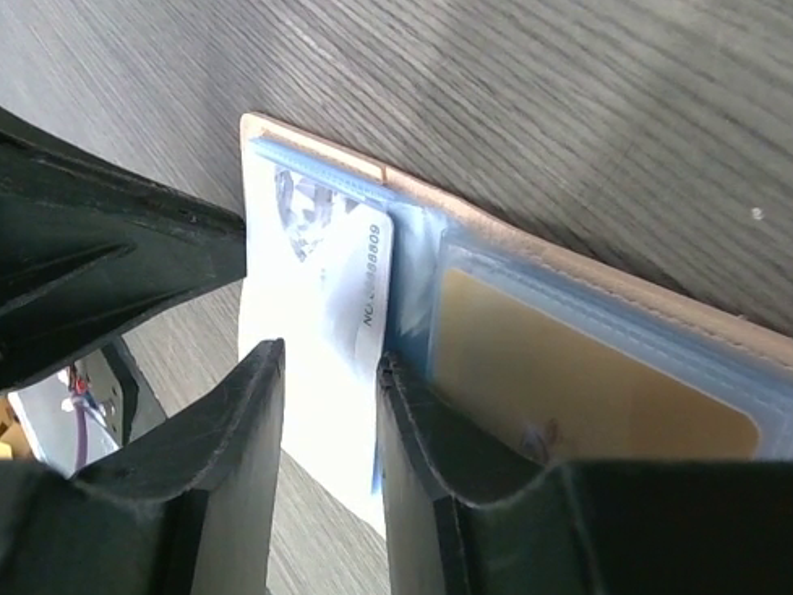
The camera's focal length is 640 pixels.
1. Need the left-right offset of the yellowish card at (581, 381) wrt the fingertips. Give it in cm. No need to be exact. Use a full sentence.
With respect to the gripper tips, the lateral displacement of the yellowish card at (581, 381) is 4 centimetres to the right.
2. How far in the gripper's pointing direction does the pale card at (313, 284) lie beyond the fingertips? Give it in cm. No need to be exact. Use a full sentence.
Measured along the approach axis, the fingertips are short of the pale card at (313, 284) by 2 centimetres.
3. how far away is the yellowish card at (581, 381) from the camera in this shot
Give it in cm. No need to be exact. Use a full sentence.
From where the picture was taken, the yellowish card at (581, 381) is about 11 centimetres away.
